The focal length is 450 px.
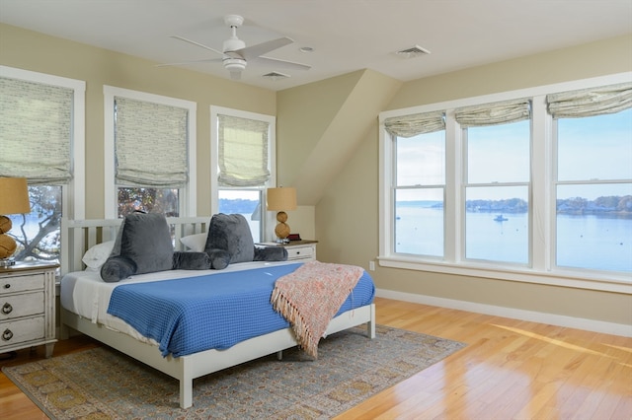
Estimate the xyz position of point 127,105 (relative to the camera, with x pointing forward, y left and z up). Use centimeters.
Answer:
(446, 187, 105)

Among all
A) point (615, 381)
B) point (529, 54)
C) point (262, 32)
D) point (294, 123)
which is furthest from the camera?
point (294, 123)

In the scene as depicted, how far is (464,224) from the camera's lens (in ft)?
16.7

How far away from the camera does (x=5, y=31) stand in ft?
12.1

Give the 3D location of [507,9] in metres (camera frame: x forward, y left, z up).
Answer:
(3.43, -1.46, 1.54)

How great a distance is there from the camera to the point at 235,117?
5.48 meters

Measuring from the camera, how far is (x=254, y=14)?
3457 mm

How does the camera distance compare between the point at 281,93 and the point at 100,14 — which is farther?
the point at 281,93

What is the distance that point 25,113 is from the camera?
3.78 meters

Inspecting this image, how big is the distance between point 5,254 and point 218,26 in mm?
2446

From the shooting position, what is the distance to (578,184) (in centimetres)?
432

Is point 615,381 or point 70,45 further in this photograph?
point 70,45

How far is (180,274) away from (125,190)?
1332mm

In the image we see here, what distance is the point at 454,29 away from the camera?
12.6 ft

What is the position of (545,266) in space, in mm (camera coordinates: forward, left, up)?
(4461, -2285, -565)

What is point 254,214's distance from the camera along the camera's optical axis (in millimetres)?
5848

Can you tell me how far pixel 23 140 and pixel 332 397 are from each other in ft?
10.7

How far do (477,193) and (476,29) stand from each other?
1.86 meters

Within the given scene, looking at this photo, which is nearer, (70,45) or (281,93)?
(70,45)

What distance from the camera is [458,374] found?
3.13 meters

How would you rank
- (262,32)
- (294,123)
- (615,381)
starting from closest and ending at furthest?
1. (615,381)
2. (262,32)
3. (294,123)

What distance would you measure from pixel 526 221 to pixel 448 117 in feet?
4.68

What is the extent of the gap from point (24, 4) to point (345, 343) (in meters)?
3.60
